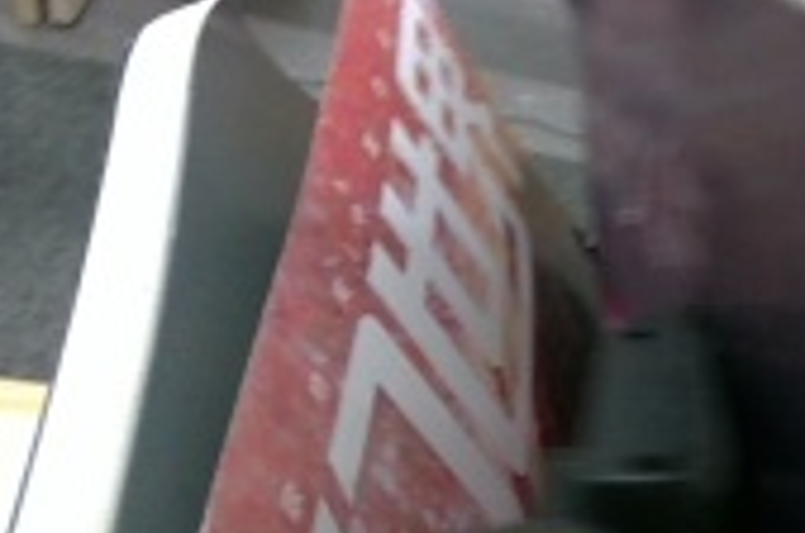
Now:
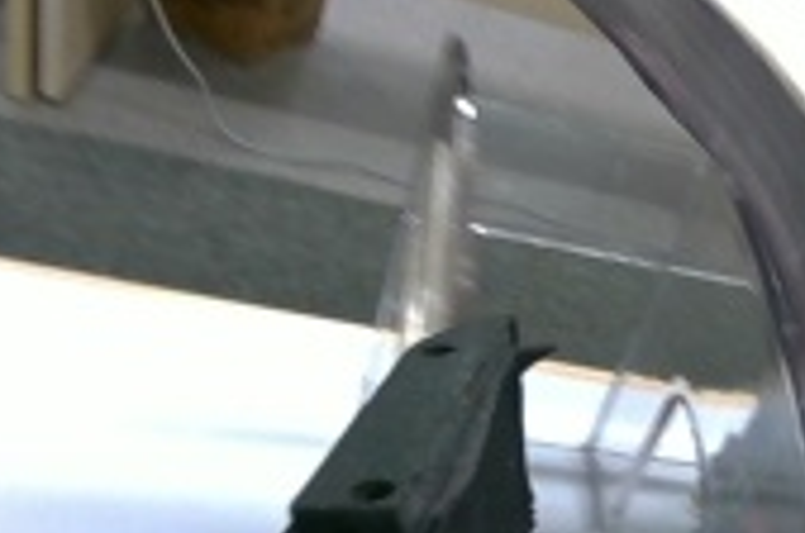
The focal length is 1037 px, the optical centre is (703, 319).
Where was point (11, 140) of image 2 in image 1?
[23, 71]
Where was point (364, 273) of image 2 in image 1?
hidden
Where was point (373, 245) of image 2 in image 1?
hidden
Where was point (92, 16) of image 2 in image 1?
out of view
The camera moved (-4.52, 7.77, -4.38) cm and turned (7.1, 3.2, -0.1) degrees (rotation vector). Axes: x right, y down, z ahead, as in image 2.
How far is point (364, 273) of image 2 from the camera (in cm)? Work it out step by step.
Match in image 1: hidden, so can't triangulate
Estimated depth ≈ 142.3 cm
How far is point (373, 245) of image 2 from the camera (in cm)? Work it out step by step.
Match in image 1: hidden, so can't triangulate
Estimated depth ≈ 148.2 cm
